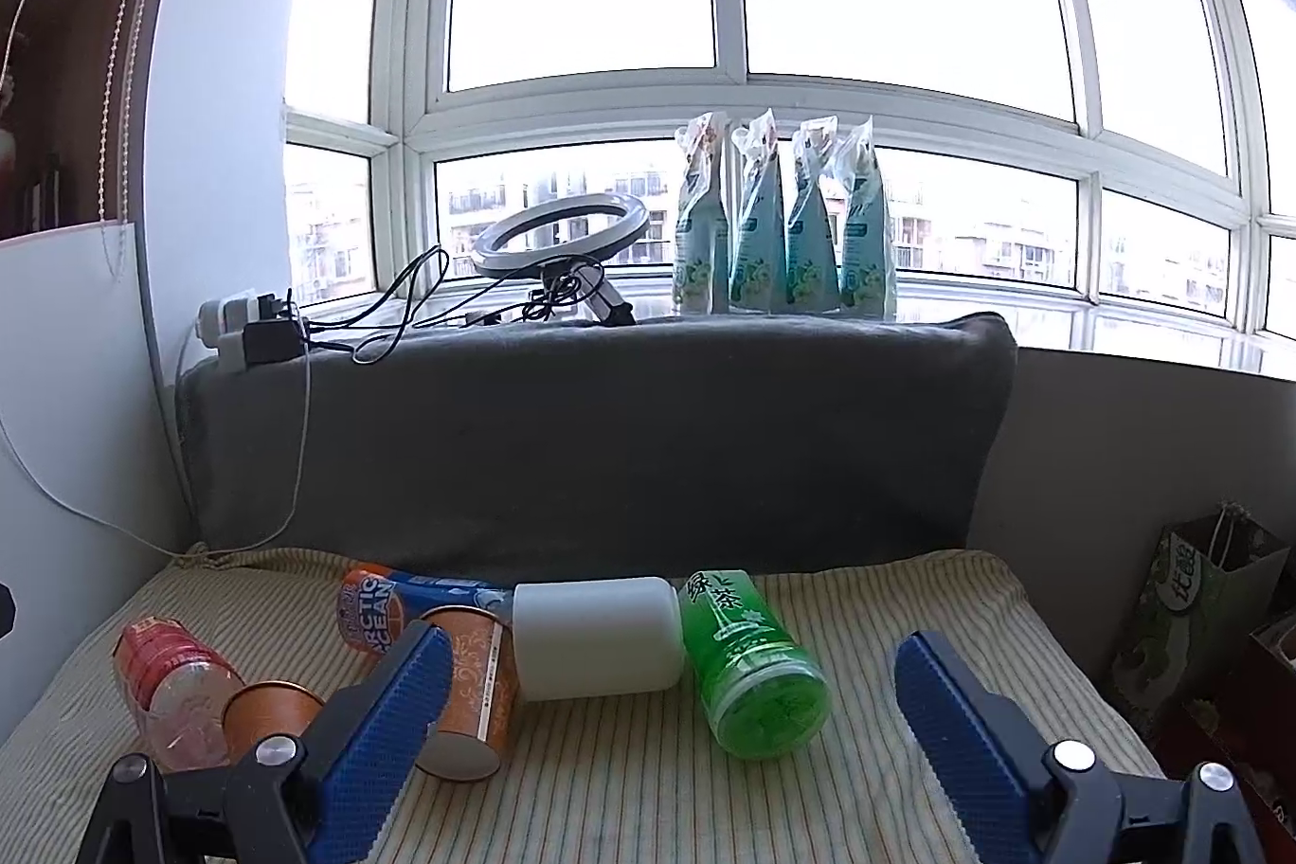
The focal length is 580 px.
Sliding the grey cushion at (598, 440) over to the green tea bottle at (754, 663) would move it in the image in this vertical direction: down.
Against the white container at (598, 638), in depth from the camera, the grey cushion at (598, 440) is farther.
The way the grey cushion at (598, 440) must go, vertically in the frame, to land at the white container at (598, 638) is down.
